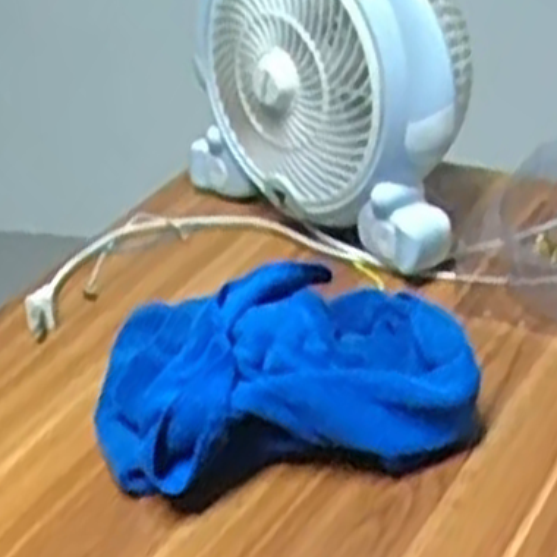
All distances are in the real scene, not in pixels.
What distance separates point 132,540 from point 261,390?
106 millimetres

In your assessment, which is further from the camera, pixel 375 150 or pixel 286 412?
pixel 375 150

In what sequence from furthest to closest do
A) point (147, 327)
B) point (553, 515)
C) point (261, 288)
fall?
point (147, 327) > point (261, 288) > point (553, 515)

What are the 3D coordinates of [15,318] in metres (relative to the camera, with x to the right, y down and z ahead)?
(-0.190, 0.029, 0.843)

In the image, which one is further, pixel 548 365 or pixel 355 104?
pixel 355 104

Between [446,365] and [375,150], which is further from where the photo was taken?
[375,150]

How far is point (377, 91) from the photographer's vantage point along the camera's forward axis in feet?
2.595

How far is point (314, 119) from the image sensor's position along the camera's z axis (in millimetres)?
837

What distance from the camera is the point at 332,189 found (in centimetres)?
84.7

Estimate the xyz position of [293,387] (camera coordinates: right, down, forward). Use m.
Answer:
(0.009, 0.060, 0.639)

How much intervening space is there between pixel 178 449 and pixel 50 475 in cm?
10.0

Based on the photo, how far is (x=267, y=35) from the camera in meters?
0.846

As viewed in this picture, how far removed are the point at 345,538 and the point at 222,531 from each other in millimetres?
66

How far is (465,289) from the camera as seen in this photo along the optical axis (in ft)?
2.559

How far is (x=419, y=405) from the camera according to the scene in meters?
0.636

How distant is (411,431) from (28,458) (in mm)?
235

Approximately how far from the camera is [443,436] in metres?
0.638

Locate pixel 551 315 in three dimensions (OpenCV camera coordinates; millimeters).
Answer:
(177, 24, 743)

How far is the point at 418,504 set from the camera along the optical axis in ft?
2.052

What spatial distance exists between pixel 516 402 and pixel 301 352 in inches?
5.34

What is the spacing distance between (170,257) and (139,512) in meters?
0.291

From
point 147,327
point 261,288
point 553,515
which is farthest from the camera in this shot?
point 147,327

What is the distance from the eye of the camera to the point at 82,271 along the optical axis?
0.893 metres
